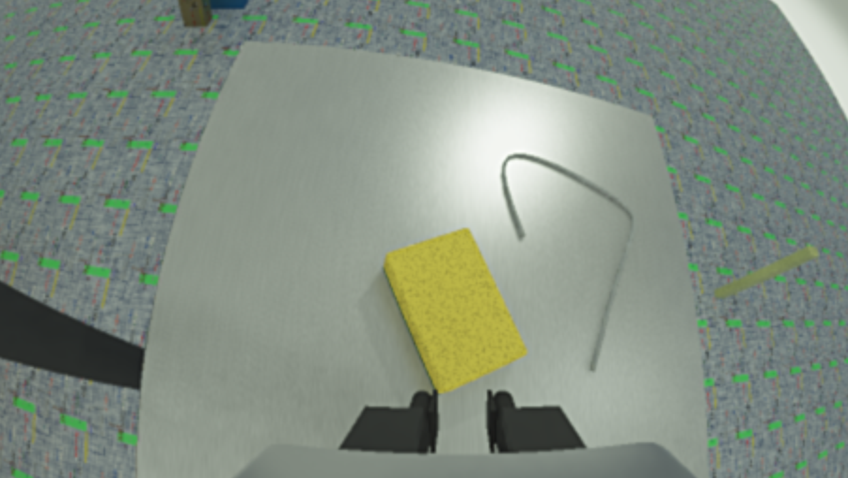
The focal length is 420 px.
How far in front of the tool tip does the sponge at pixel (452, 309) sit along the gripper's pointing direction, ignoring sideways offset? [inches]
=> I'd say 6.5 in.
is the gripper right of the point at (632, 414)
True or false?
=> False
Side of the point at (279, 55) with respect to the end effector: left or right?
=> Looks like left.
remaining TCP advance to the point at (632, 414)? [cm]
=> Around 20.0 cm to go.
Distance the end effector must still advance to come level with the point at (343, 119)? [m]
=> Roughly 0.238 m.
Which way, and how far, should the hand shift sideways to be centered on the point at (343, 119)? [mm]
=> For the point at (343, 119): 117 mm left.
